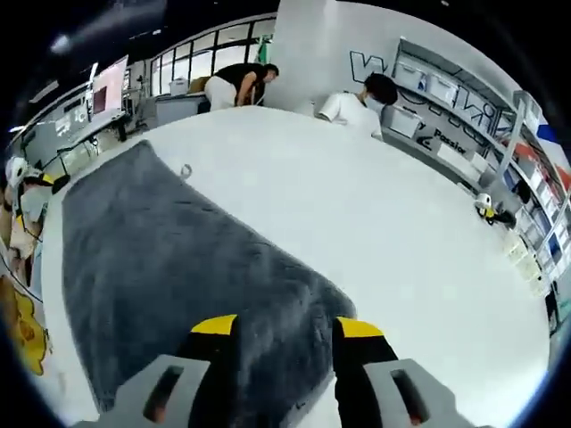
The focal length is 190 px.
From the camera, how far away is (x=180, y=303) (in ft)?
0.47

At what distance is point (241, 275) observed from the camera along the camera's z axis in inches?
7.08

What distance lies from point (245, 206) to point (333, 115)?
1078mm

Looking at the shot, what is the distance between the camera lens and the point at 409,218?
1.031 feet

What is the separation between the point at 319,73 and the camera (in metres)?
2.12

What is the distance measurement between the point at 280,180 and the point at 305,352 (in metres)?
0.28

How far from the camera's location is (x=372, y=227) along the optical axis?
0.901 ft

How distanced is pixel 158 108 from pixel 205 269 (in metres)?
3.00

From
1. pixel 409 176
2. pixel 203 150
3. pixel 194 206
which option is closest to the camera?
pixel 194 206

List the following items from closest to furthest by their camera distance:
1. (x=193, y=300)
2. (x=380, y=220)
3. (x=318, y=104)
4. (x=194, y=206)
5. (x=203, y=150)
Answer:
(x=193, y=300) → (x=194, y=206) → (x=380, y=220) → (x=203, y=150) → (x=318, y=104)

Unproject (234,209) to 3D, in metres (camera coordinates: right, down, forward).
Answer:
(-0.078, -0.026, 0.263)

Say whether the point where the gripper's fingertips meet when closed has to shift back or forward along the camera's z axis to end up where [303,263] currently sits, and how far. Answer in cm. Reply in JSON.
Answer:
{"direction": "forward", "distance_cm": 8.0}

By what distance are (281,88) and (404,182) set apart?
2888 mm

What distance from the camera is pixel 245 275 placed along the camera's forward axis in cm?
18.1

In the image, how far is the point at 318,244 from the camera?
23.4 cm

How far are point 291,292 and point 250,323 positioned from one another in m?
0.05

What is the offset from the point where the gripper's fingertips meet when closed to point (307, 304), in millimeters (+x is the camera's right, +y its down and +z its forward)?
(7, 19, 40)

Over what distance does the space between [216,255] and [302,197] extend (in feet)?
0.56

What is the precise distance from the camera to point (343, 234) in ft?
0.83

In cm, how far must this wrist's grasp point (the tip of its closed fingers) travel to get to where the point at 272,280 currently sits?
6.0

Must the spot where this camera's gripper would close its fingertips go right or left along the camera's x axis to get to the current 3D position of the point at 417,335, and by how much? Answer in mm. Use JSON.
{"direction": "right", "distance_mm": 137}

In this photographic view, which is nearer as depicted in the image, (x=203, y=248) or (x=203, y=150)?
(x=203, y=248)

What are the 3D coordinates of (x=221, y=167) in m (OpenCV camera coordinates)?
(-0.135, -0.122, 0.350)

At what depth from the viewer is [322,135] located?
62.2cm

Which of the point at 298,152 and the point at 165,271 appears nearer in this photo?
the point at 165,271

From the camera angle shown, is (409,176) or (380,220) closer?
(380,220)

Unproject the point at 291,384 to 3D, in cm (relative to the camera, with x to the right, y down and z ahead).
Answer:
(0.3, 12.7, 11.1)
